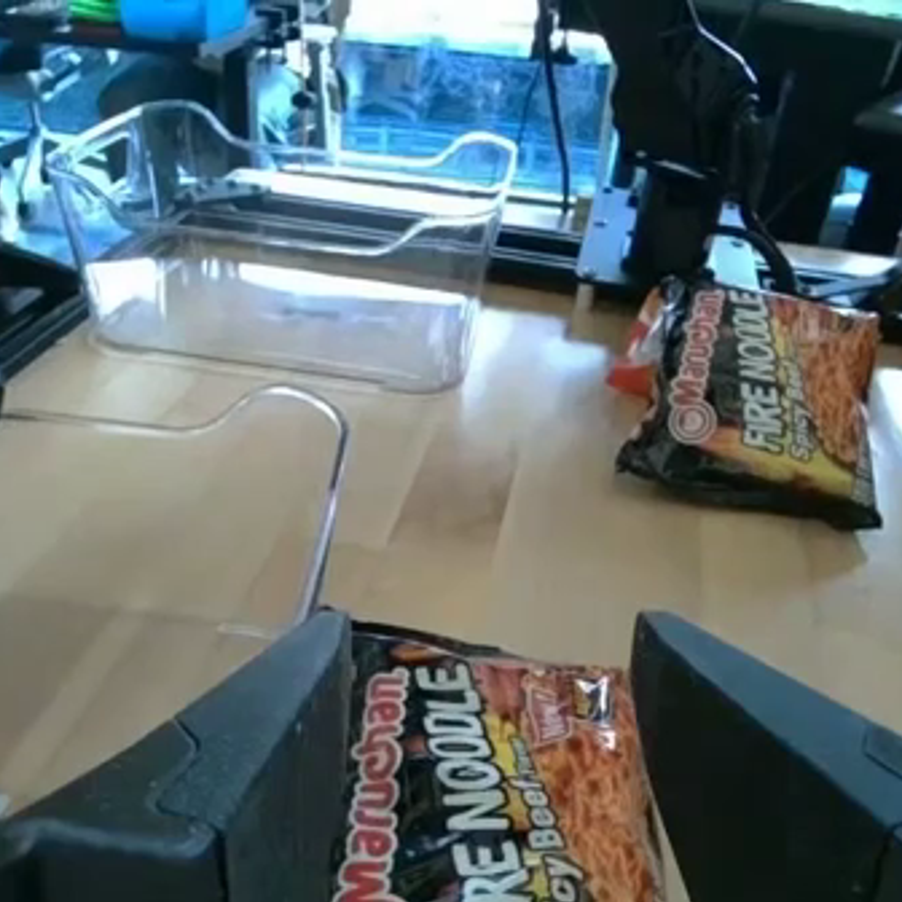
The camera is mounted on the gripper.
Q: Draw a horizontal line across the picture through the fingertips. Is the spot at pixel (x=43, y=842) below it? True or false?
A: True
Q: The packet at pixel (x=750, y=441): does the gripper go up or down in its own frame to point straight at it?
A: Down
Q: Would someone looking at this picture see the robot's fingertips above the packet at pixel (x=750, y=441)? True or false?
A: False
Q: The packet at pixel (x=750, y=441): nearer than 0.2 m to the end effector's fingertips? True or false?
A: False
